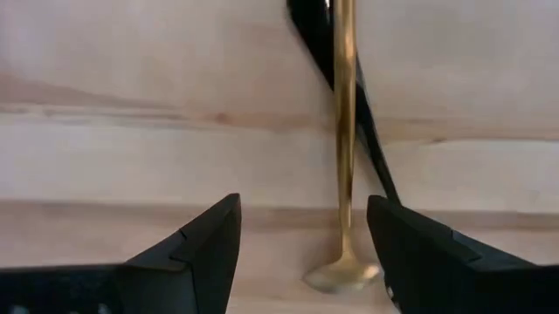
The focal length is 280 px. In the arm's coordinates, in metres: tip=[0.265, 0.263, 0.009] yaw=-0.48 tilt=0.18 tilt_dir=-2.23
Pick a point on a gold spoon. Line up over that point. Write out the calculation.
Gold spoon: at (344, 157)
Spot straight below the gripper: (310, 181)
Error right in the picture ≈ 0.014 m
Error up in the picture ≈ 0.013 m
Picture right, in the arm's axes = (cos(yaw), sin(yaw)) = (cos(-0.48), sin(-0.48)) = (0.887, -0.462)
Picture up, in the arm's axes = (-sin(yaw), cos(yaw)) = (0.462, 0.887)
Move = error right × picture right + error up × picture up = 0.014 × (0.887, -0.462) + 0.013 × (0.462, 0.887) = (0.018, 0.005) m
Goal = tip + move = (0.265, 0.263) + (0.018, 0.005) = (0.283, 0.268) m
Distance to move = √(0.018² + 0.005²) = 0.019 m
Already lined up (within 0.02 m)? 0.019 < 0.02, so yes
